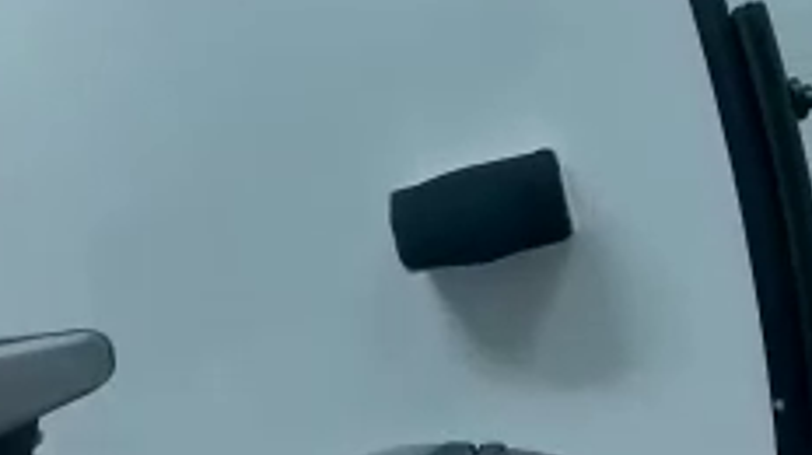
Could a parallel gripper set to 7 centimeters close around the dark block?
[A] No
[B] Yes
B
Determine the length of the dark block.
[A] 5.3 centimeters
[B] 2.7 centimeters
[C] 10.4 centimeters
C
